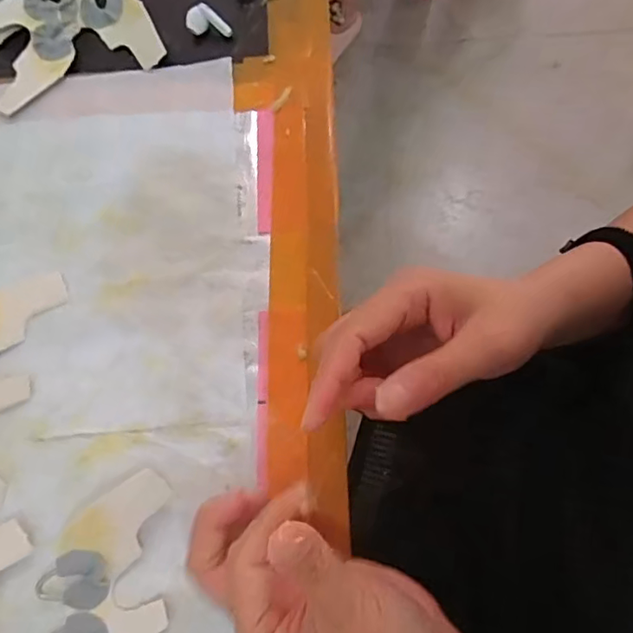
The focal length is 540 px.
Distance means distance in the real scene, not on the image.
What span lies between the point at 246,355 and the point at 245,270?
0.182 feet

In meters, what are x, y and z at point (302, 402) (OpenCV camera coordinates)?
(-0.007, 0.051, 0.316)

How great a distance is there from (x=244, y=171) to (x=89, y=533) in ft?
0.78

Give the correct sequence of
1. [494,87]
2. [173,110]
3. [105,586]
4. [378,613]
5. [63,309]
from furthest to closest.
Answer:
1. [494,87]
2. [173,110]
3. [63,309]
4. [105,586]
5. [378,613]

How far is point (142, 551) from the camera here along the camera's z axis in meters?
0.29

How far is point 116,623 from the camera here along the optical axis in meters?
0.28

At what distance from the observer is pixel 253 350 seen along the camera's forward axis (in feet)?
1.08

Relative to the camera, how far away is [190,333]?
33.3 cm

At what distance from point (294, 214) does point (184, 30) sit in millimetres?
175

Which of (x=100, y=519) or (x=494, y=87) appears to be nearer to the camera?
(x=100, y=519)

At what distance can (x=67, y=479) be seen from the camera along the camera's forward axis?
0.31 meters

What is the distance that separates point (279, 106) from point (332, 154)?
53 mm

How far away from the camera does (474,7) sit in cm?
135.5

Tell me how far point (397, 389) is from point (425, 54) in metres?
1.34

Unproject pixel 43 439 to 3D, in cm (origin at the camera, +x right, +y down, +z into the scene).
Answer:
(-15.7, 7.2, 32.0)

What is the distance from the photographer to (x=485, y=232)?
45.54 inches

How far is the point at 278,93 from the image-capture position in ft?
1.27

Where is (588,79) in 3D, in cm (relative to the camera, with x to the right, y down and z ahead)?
(66.6, -57.3, 131.5)

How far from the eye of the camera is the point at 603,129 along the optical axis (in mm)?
1247

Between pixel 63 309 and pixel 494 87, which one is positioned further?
pixel 494 87

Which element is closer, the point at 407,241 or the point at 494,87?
the point at 407,241

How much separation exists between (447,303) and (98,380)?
21.1 centimetres

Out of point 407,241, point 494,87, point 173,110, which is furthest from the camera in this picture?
point 494,87
